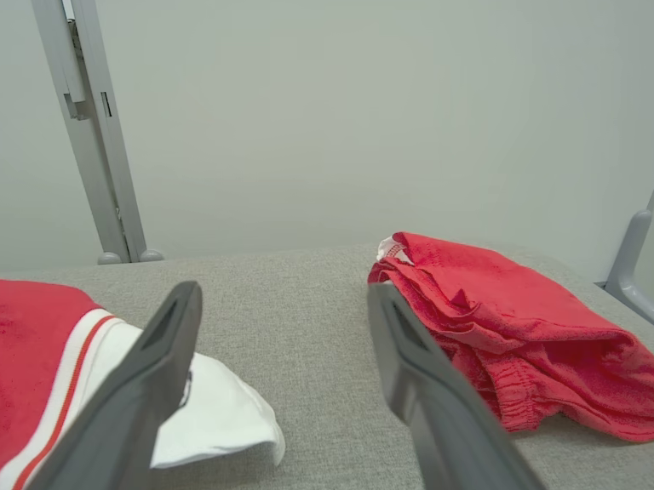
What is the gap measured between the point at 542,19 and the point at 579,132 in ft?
0.676

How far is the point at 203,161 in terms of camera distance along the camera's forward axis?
2.155ft

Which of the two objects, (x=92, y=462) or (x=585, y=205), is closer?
(x=92, y=462)

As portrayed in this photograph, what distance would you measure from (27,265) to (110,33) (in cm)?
41.2

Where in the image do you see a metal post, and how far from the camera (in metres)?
(84, 119), 0.594 metres

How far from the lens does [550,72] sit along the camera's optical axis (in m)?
0.720

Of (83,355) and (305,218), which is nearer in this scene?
(83,355)

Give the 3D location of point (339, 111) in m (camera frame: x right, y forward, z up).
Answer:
(0.017, 0.671, 0.208)

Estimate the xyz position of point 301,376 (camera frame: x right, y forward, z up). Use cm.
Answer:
(-1.7, 26.9, -8.5)

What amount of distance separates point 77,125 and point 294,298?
47.8 cm

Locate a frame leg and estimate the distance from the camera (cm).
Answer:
[627, 258], 92.5 cm

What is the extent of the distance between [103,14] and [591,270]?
3.269 feet

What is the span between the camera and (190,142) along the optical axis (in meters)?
0.639

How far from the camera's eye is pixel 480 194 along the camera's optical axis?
79.4 cm

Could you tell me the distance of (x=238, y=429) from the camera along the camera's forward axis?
0.194 meters

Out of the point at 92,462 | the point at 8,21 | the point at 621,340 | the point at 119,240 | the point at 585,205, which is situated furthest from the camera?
the point at 585,205

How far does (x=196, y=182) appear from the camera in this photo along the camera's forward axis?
26.37 inches

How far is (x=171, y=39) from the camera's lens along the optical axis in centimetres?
57.3

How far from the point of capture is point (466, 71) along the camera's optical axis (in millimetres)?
688
